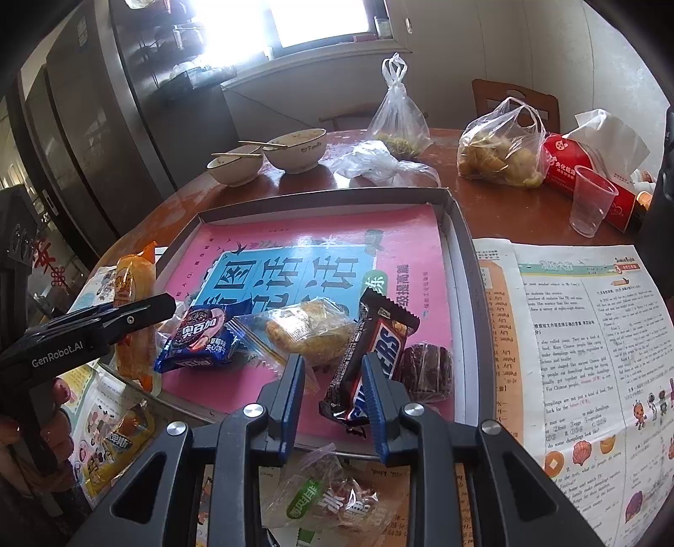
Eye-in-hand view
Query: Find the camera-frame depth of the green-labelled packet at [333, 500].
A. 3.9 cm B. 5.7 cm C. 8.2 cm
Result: C
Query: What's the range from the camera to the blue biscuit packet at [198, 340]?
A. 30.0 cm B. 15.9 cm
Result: B
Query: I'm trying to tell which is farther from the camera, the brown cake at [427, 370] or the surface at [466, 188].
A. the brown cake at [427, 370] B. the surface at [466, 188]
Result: B
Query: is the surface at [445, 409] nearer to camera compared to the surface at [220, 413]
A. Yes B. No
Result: A
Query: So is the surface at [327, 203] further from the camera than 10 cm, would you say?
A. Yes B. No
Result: A
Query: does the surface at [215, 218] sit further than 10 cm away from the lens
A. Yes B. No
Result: A
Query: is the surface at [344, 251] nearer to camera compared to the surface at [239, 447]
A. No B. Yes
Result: A
